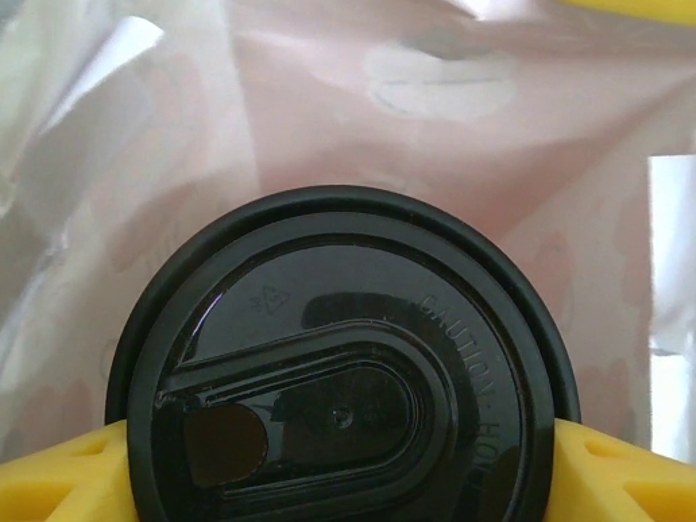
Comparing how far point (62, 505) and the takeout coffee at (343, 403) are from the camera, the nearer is point (62, 505).
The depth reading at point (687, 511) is 7.2 cm.
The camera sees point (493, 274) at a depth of 9.7 cm.
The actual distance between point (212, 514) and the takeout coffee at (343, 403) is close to 2.7 cm.
